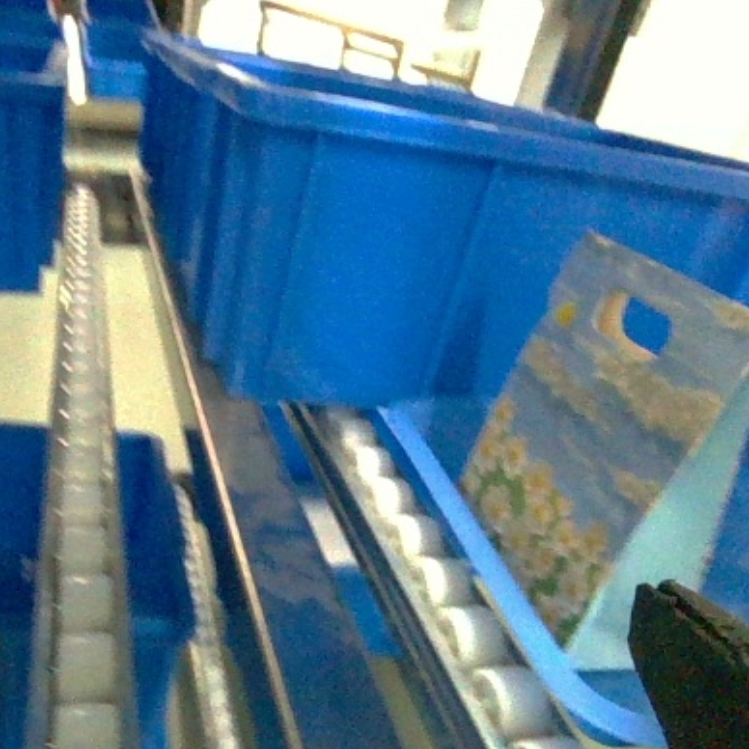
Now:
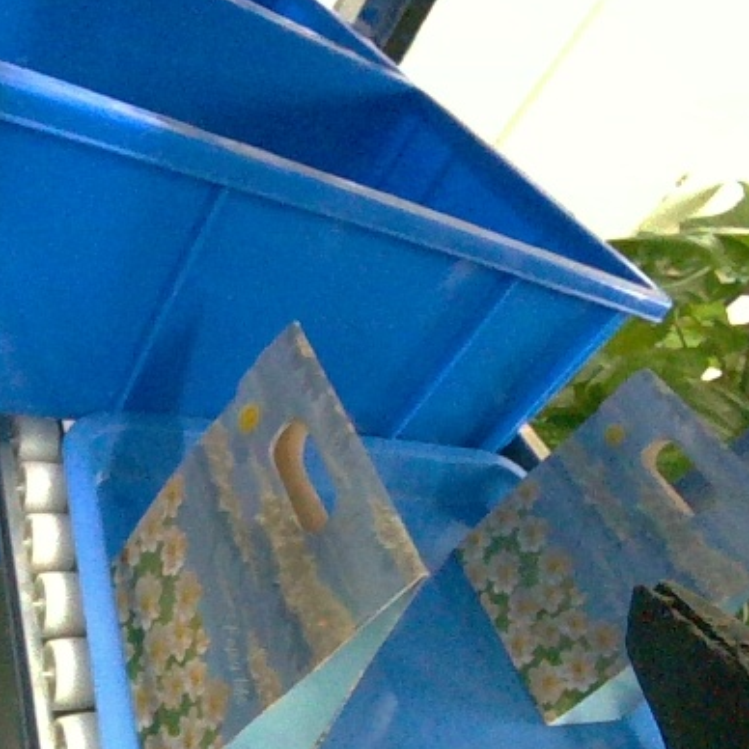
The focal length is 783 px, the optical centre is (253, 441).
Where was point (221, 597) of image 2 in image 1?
[574, 461]
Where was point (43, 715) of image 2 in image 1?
[425, 615]
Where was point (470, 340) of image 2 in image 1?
[743, 284]
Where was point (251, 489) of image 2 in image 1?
[584, 359]
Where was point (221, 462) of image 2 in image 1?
[545, 363]
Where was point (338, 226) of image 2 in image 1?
[598, 184]
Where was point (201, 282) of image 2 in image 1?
[487, 255]
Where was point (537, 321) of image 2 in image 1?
out of view
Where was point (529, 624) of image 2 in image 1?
out of view
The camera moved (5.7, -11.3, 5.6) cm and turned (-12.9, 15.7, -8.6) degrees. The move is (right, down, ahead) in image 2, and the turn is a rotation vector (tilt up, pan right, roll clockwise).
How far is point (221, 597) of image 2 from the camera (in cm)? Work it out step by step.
In image 1: (574, 461)
Lens distortion: small
Without the rotation = (574, 461) rotated by (12.9, -15.7, 8.6) degrees = (353, 317)
Disparity in y = 317 - 597 = -280 px
Pixels from centre = 317 - 441 = -124 px
Depth = (focal length · move down - pixels from centre · move ahead) / disparity = (783 · (-11.3) - (-124) · 5.6) / (-280) = (-8847.9 - (-694.4)) / (-280) = -8153.5 / (-280) = 29.1 cm
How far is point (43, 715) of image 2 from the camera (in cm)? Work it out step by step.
In image 1: (425, 615)
Lens distortion: small
Without the rotation = (425, 615) rotated by (12.9, -15.7, 8.6) degrees = (192, 441)
Disparity in y = 441 - 715 = -274 px
Pixels from centre = 441 - 441 = 0 px
Depth = (focal length · move down - pixels from centre · move ahead) / disparity = (783 · (-11.3) - 0 · 5.6) / (-274) = (-8847.9 - 0) / (-274) = -8847.9 / (-274) = 32.3 cm
